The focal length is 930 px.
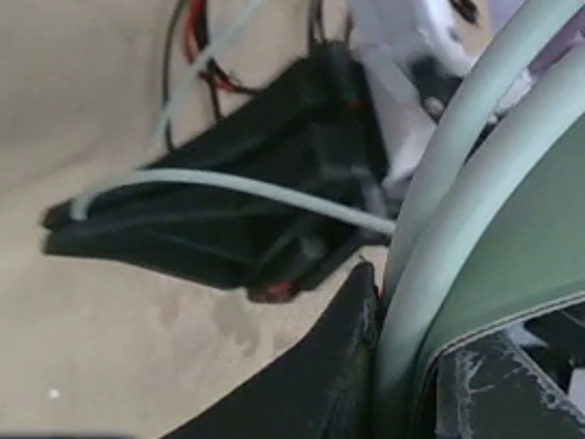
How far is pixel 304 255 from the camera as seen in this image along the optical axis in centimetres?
37.0

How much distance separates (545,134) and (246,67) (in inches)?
19.48

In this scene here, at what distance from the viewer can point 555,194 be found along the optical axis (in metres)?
0.11

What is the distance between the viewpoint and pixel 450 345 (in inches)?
4.12

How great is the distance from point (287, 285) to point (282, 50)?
266 mm

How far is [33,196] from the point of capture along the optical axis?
0.48 meters

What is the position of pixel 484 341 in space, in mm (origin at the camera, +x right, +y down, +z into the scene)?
(22, 14, 106)

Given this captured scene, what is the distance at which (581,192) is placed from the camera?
11.1 centimetres

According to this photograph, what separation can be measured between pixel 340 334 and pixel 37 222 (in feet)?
1.27

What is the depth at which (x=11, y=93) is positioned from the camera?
46.5 cm

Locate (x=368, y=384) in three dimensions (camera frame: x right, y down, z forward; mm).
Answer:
(9, 18, 105)

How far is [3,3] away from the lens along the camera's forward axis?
462mm

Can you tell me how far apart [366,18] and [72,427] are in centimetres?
28.4

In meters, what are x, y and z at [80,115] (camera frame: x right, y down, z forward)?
(-0.104, -0.054, 0.495)

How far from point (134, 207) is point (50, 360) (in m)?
0.15

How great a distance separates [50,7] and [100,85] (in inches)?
1.83

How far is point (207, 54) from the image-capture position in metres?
0.56

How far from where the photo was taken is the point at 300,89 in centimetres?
34.5
